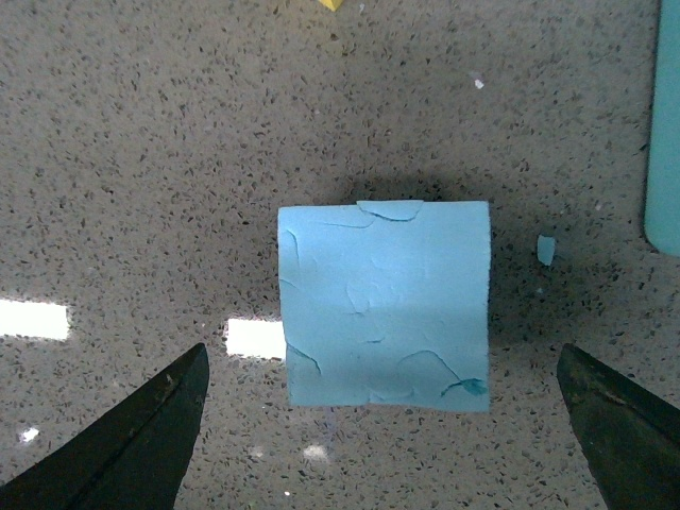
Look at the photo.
| the spot at 541,133 z-depth | 6.5 inches. |
| the spot at 77,169 distance to camera | 7.5 inches. |
| farthest of the spot at 223,242 and the spot at 434,282 | The spot at 223,242. |
| camera depth of the spot at 149,108 | 7.3 inches. |
